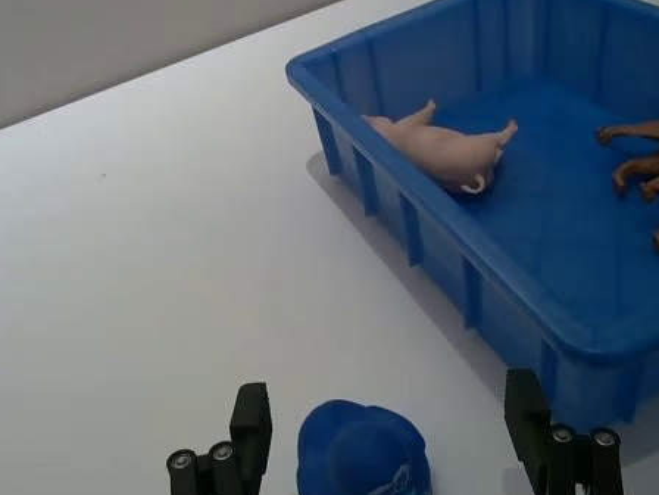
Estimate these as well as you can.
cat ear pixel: Cat ear not found.
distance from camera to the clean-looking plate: Clean-looking plate not visible.
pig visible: Yes.
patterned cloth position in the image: No patterned cloth visible.
